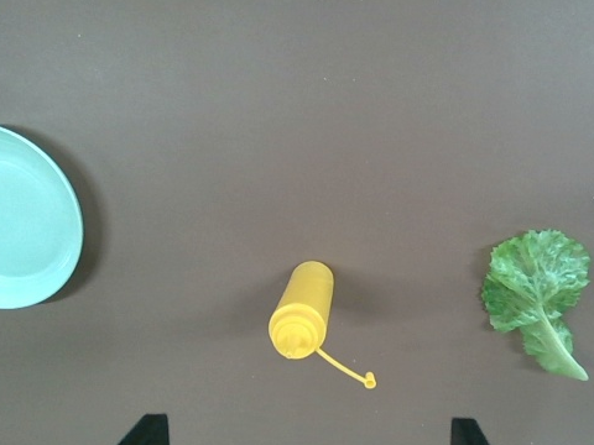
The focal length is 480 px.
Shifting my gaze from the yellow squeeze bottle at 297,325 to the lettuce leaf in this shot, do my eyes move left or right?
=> right
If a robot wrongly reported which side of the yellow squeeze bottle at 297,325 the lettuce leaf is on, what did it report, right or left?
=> left
